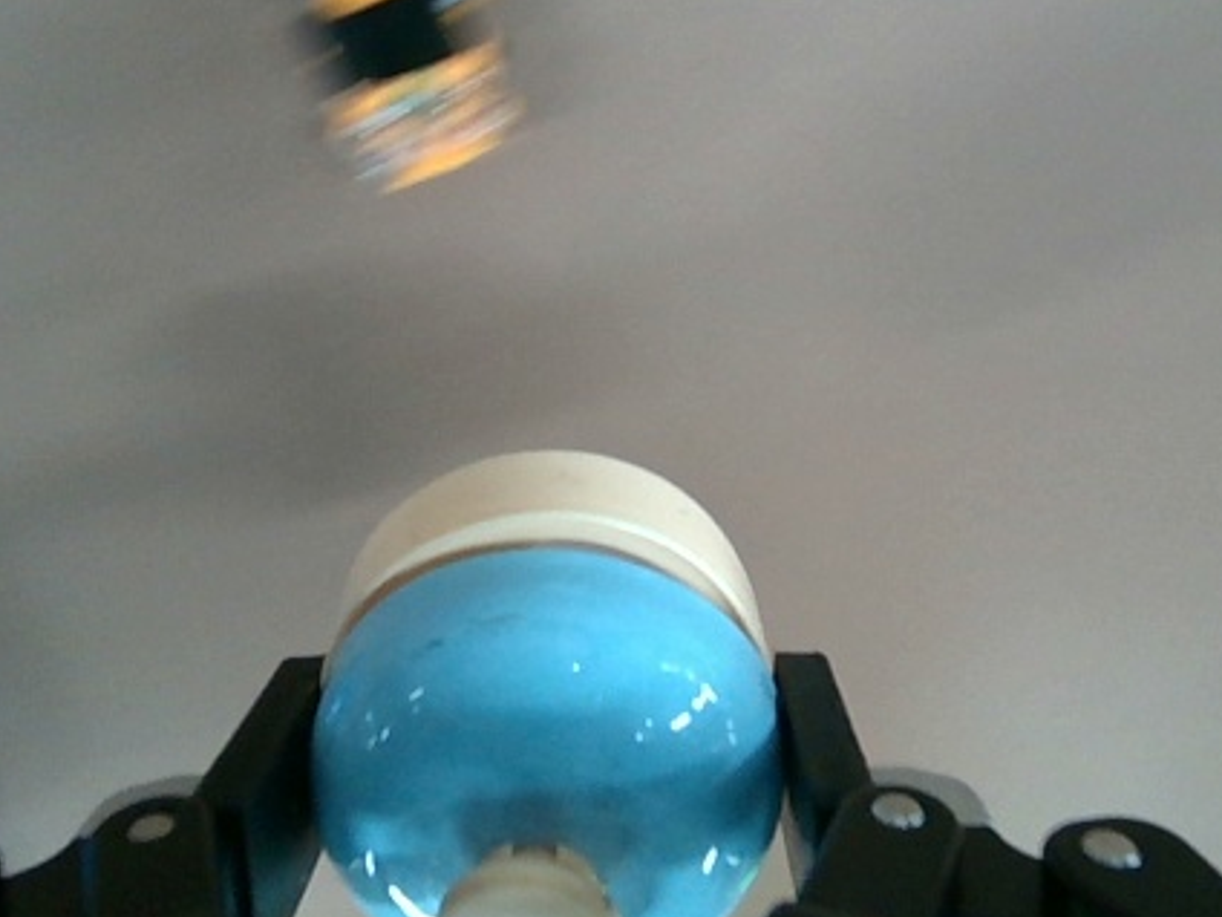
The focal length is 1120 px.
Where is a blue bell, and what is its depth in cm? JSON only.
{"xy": [546, 745], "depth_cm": 11.7}
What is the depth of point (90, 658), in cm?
32.9
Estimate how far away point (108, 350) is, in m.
0.288
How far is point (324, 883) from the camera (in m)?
0.379
